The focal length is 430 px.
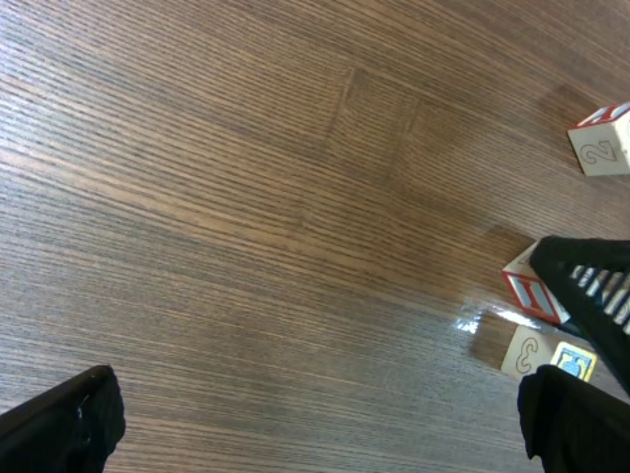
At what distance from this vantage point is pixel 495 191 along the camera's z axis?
23.0cm

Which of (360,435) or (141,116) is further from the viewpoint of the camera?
(360,435)

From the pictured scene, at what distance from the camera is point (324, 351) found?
211mm

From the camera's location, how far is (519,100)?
0.229 meters

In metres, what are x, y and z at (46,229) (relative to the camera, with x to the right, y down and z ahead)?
(-0.108, -0.003, 0.174)

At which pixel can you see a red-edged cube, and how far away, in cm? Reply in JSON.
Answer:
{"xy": [618, 135], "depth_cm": 21.1}

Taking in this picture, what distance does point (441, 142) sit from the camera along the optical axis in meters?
0.219

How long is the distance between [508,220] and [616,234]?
0.271 feet

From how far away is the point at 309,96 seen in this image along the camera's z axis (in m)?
0.198

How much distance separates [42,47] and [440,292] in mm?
210

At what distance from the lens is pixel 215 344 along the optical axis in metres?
0.196

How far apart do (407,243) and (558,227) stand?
9.8cm

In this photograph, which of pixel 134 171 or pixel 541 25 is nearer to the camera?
pixel 134 171

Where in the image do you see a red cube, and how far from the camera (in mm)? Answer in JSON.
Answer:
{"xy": [532, 292], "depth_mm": 219}

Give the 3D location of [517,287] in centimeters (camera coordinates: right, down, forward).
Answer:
(11.1, 2.8, 22.8)

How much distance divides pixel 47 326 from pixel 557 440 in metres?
0.184

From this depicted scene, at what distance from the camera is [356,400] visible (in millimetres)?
218

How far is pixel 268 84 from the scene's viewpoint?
0.193 meters
